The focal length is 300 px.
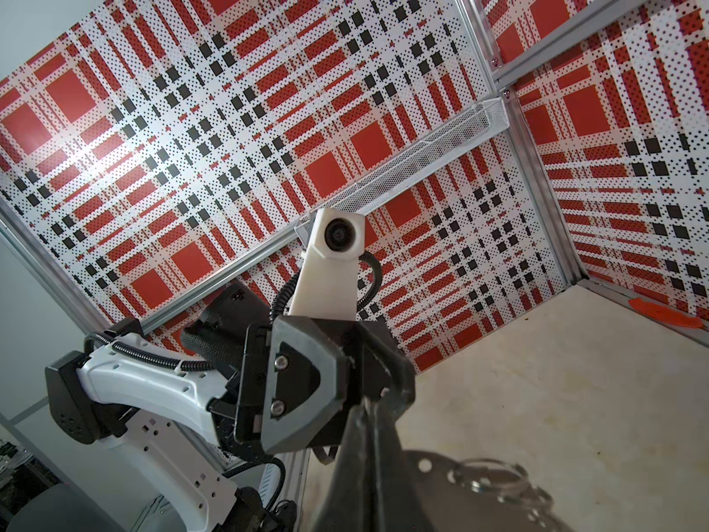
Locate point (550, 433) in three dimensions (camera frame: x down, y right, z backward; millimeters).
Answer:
(232, 291, -430)

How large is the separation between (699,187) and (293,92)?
67.8cm

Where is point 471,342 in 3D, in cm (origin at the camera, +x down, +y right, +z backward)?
(18.5, 30.8, -76.5)

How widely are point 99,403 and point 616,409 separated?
662mm

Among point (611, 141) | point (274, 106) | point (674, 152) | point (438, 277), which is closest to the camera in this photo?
point (674, 152)

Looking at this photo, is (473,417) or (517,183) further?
(517,183)

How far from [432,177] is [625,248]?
15.31 inches

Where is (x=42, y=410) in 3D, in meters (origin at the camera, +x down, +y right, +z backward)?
(0.357, -0.823, -0.841)

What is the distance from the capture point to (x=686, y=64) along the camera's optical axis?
30.7 cm

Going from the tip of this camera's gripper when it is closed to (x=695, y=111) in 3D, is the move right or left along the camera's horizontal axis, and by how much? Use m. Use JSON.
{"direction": "right", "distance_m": 0.395}

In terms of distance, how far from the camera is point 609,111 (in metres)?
0.421

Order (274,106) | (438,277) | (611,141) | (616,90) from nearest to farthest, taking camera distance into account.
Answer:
(616,90) → (611,141) → (274,106) → (438,277)

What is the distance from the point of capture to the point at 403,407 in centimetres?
13.1

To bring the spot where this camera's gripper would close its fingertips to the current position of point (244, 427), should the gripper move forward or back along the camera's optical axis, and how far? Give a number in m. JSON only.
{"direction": "forward", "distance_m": 0.087}

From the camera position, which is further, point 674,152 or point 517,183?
point 517,183

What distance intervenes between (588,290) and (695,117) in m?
0.370

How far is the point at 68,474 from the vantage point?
0.895 m

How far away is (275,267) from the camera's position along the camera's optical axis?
712mm

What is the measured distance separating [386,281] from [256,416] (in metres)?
0.555

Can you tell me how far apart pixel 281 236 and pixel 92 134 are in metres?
0.429

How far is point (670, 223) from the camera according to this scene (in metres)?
0.427

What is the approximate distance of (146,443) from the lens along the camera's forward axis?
1.302 feet

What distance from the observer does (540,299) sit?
2.411 feet

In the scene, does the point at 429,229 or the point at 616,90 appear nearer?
the point at 616,90

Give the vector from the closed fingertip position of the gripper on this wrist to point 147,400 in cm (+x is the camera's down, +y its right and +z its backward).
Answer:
(8.4, -22.2, -23.5)

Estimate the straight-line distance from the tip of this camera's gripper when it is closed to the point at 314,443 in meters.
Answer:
0.081

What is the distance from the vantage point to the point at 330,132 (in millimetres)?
641
